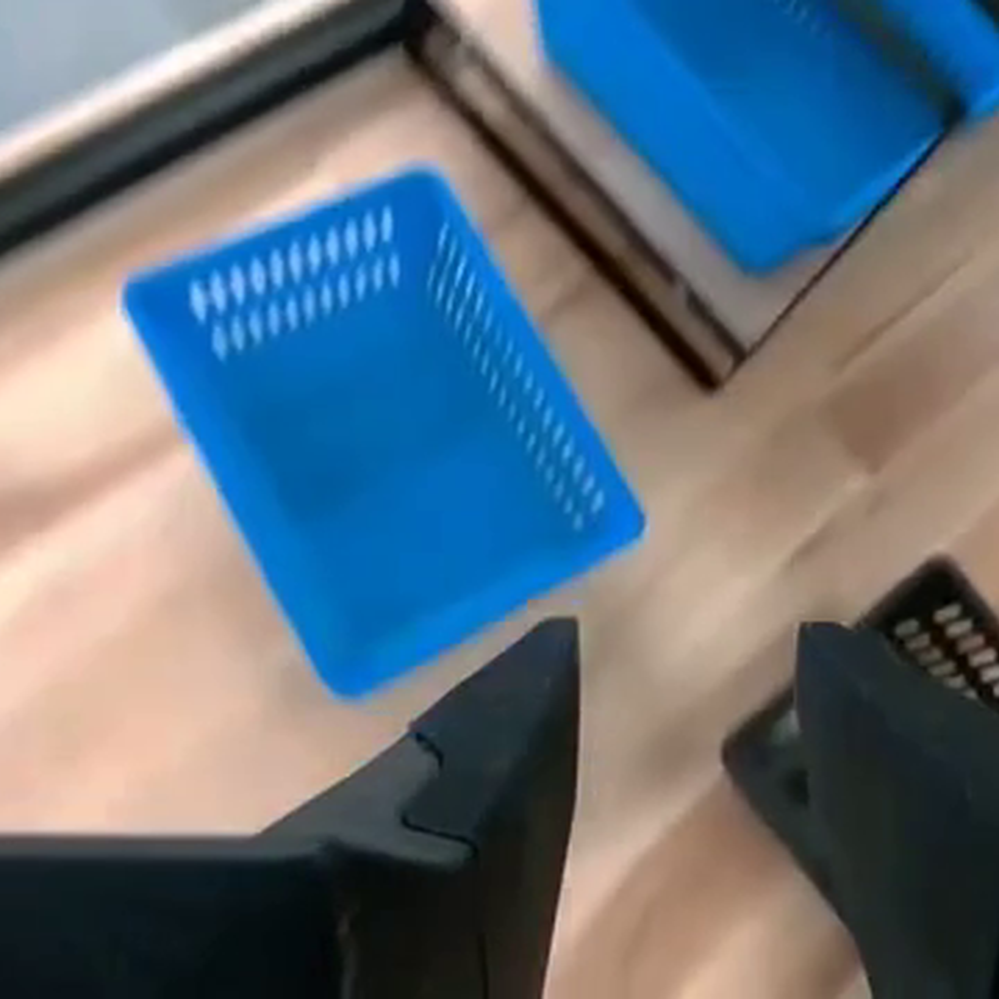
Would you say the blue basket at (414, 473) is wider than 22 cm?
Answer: Nope.
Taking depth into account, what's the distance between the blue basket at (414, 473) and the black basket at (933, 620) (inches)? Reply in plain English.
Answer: Measured in 3D, the distance from the blue basket at (414, 473) to the black basket at (933, 620) is 8.1 in.
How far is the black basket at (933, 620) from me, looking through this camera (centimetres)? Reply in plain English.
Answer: Seen from the camera, the black basket at (933, 620) lies at a depth of 34.2 cm.
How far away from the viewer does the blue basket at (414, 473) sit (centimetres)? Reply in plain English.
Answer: In camera coordinates, the blue basket at (414, 473) has a depth of 34.5 cm.
